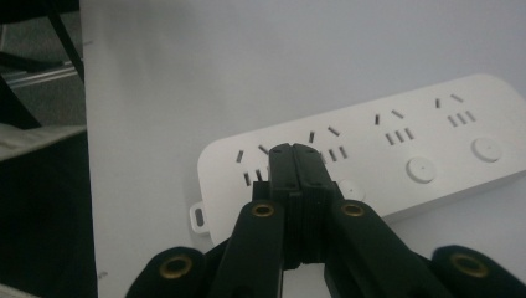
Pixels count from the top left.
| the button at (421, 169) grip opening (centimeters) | 1.5 |
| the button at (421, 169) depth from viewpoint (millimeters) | 144 |
